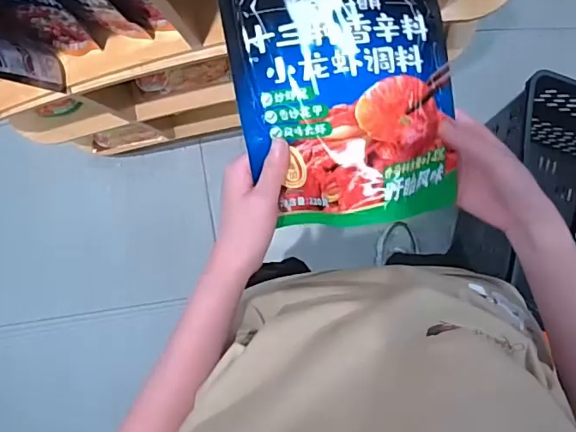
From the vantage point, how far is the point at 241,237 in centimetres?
38.8

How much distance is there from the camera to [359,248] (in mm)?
1374

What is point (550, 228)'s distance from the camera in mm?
392

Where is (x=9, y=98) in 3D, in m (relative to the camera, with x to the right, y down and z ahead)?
(-0.427, -0.199, 0.732)

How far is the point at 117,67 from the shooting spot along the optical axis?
73.7cm

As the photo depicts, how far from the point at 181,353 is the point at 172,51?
51.2 cm

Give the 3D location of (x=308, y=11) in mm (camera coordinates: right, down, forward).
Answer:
(18, -159, 388)

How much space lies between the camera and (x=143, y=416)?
36.8 centimetres

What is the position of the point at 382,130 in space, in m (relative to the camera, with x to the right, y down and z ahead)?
(0.072, -0.066, 0.397)

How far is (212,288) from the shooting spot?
1.265 ft

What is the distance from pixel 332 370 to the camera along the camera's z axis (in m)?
0.308

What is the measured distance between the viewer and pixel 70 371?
59.93 inches

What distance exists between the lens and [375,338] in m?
0.338
